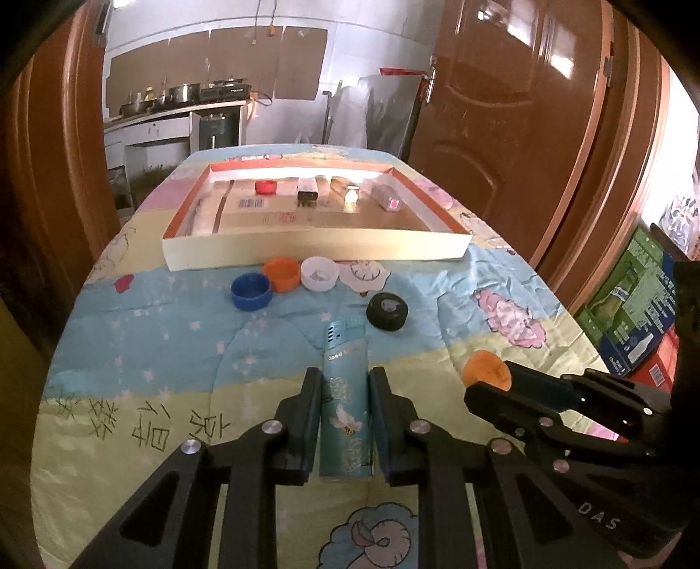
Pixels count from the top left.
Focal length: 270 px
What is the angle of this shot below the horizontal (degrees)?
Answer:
40
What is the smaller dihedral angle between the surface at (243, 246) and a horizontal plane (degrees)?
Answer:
89
